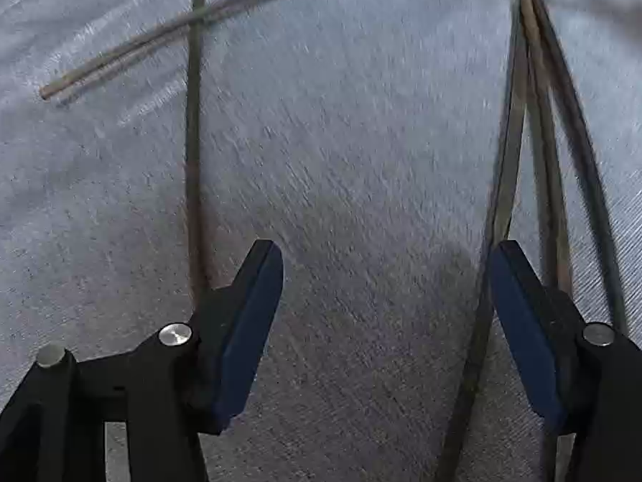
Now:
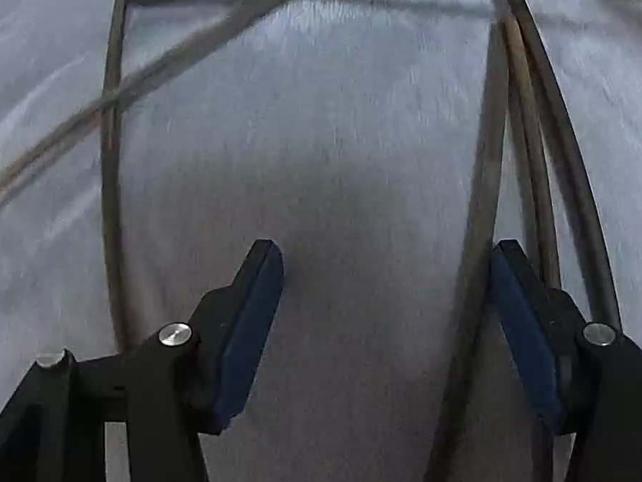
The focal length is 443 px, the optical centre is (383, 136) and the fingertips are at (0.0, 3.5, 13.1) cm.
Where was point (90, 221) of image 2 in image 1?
[171, 110]
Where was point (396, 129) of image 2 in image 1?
[435, 60]
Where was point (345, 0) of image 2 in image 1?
out of view
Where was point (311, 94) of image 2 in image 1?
[367, 32]
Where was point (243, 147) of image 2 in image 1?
[312, 62]
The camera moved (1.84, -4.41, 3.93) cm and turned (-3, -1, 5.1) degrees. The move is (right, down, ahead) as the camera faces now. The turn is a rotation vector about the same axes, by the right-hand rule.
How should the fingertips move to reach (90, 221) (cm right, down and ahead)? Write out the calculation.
In image 1: (171, 110)
Lens distortion: too large to triangulate
Depth ≈ 13.9 cm
Right of the camera ≈ -11.1 cm
Down from the camera ≈ 3.2 cm
Offset = (right, down, depth) − fingertips = (-11.1, 3.2, 13.9) − (0.0, 3.5, 13.1) = (-11.1, -0.3, 0.8) cm
Between the fingers? no
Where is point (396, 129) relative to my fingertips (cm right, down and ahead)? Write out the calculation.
In image 1: (435, 60)
Lens distortion: small
With the camera's turn undone = (435, 60) rotated by (3, 1, -5.1) degrees = (435, 31)
Parallax in y = 31 − 129 = -98 px
Pixels from centre = 31 − 136 = -105 px
Depth = (focal length × move down − pixels from centre × move ahead) / parallax = (443 × (-4.41) − (-105) × 3.93) / (-98) = (-1953.63 − (-412.65)) / (-98) = -1540.98 / (-98) = 15.7 cm
Right of the camera = (x − centre x) × depth / focal length = (396 − 383) × 15.7 / 443 = 0.5 cm
Down from the camera = (y − centre y) × depth / focal length = (129 − 136) × 15.7 / 443 = -0.2 cm
Offset = (right, down, depth) − fingertips = (0.5, -0.2, 15.7) − (0.0, 3.5, 13.1) = (0.5, -3.7, 2.6) cm
Between the fingers? no
